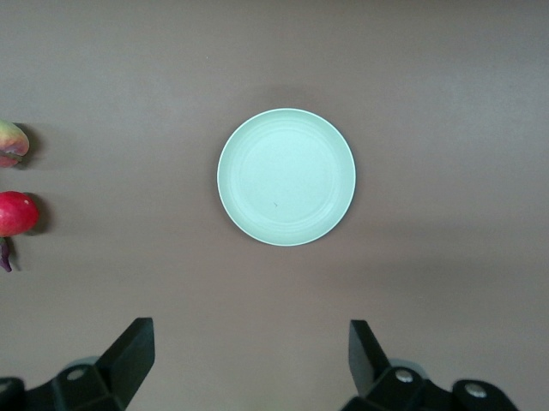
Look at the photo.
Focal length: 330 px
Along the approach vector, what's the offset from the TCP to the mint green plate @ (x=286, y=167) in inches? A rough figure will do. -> Approximately 16 in.
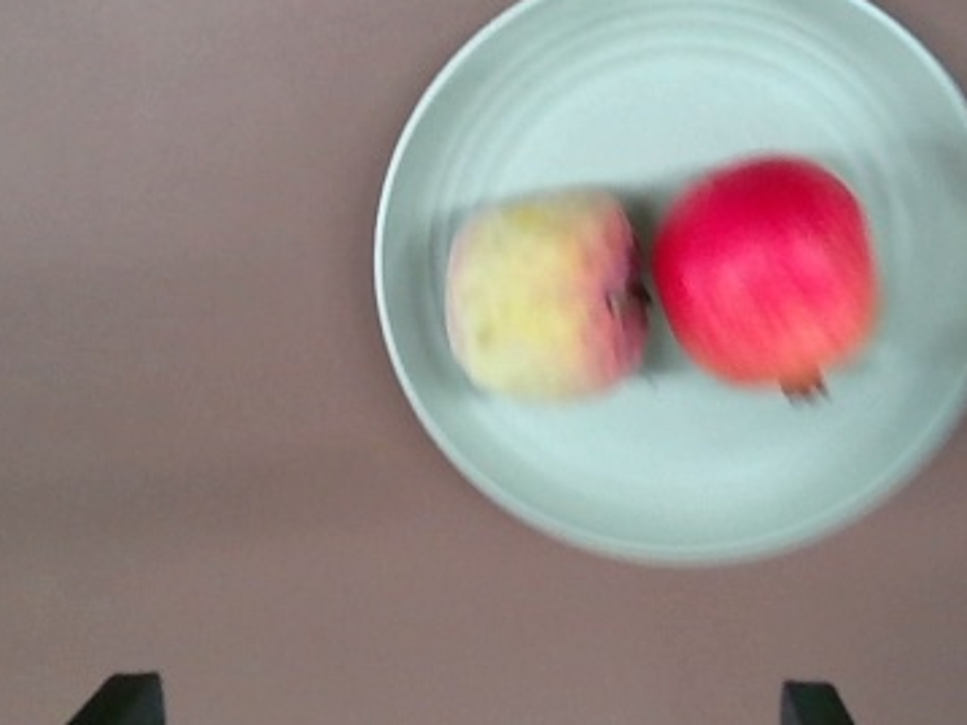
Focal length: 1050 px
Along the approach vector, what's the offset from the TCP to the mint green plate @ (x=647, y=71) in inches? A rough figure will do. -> Approximately 9 in.
